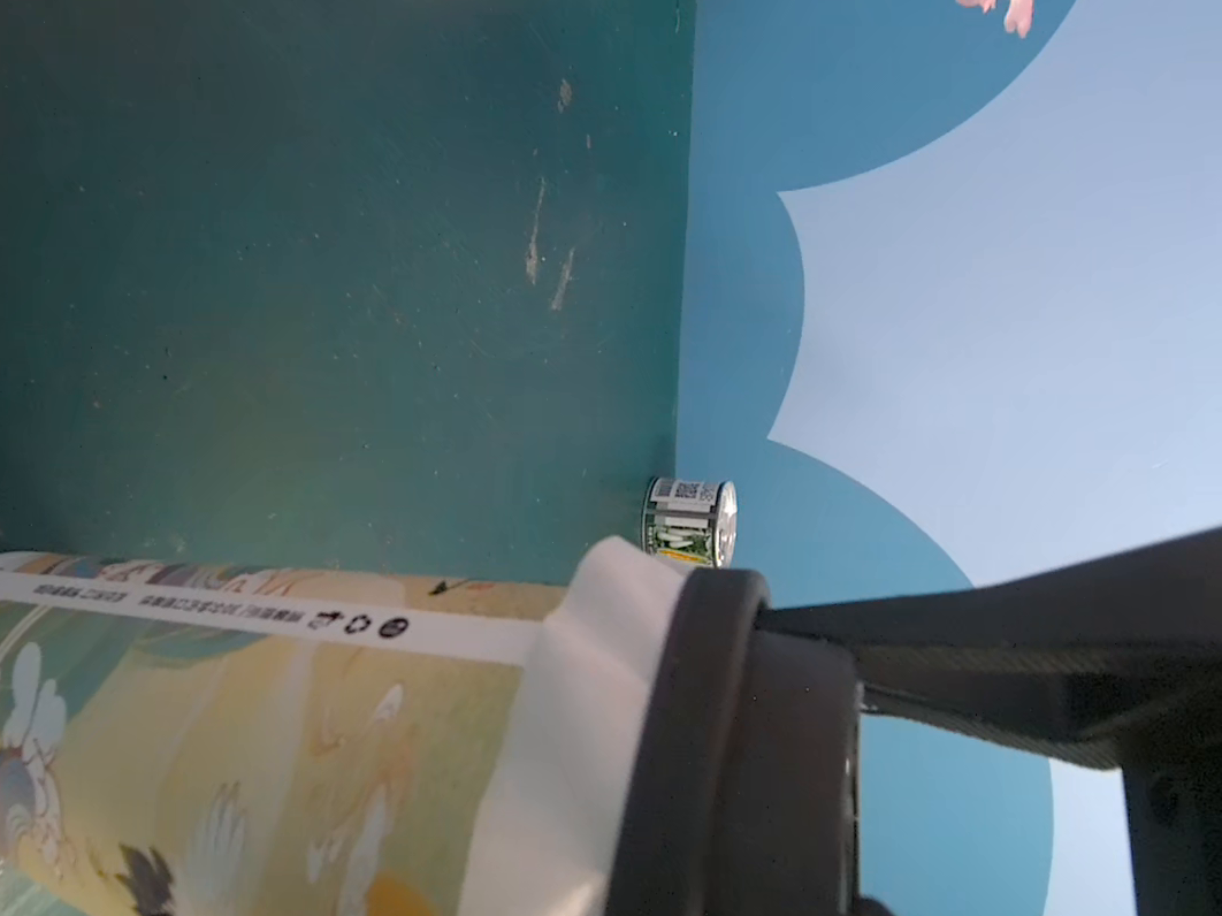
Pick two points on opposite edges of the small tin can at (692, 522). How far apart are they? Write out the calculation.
Real size ≈ 7.0 cm
Edge pixels: (642, 519), (736, 525)
Size in the image = √((736 - 642)² + (525 - 519)²) = 94 px
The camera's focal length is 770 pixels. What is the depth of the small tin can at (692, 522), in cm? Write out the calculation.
Depth = focal length × real size / size in the image = 770 × 7.0 / 94 = 57.3 cm
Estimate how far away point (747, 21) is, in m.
0.649
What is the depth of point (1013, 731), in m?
0.135
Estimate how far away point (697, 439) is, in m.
0.675
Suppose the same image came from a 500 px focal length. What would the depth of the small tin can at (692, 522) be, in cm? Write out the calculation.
Depth = focal length × real size / size in the image = 500 × 7.0 / 94 = 37.2 cm
